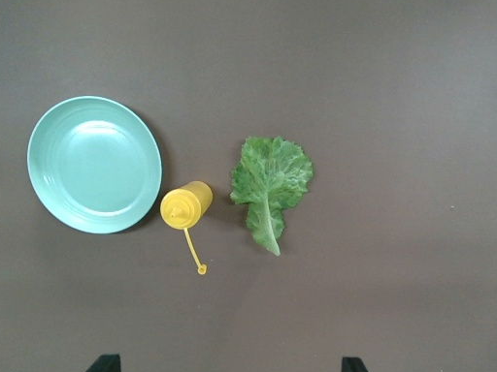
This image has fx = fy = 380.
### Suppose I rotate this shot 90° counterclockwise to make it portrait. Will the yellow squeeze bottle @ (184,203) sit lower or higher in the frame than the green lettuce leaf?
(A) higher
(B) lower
B

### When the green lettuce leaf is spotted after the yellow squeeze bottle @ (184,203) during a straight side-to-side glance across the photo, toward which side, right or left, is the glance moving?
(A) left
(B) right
B

